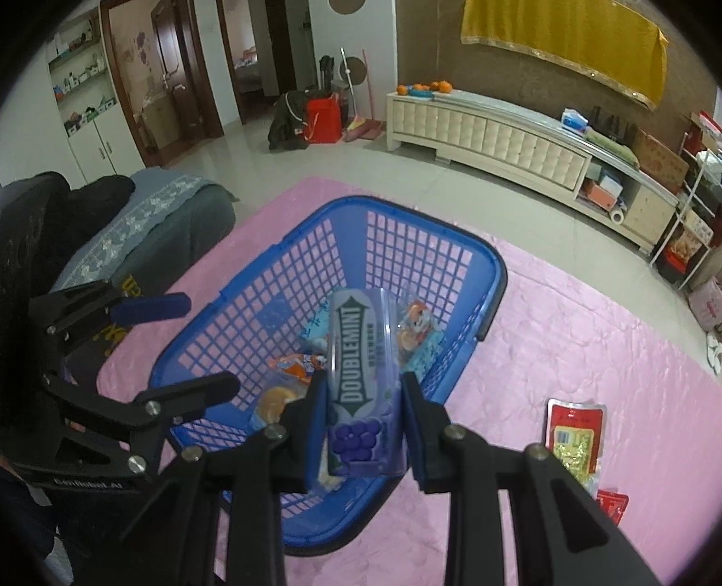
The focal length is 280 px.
The red packet seen at column 576, row 430 lies at roughly 21 cm from the camera.
Measured from the camera, the grey-purple Doublemint pack seen at column 362, row 361 is 10 cm away.
Measured point to point, the red packet seen at column 576, row 430 and the grey-purple Doublemint pack seen at column 362, row 361 are 28 cm apart.
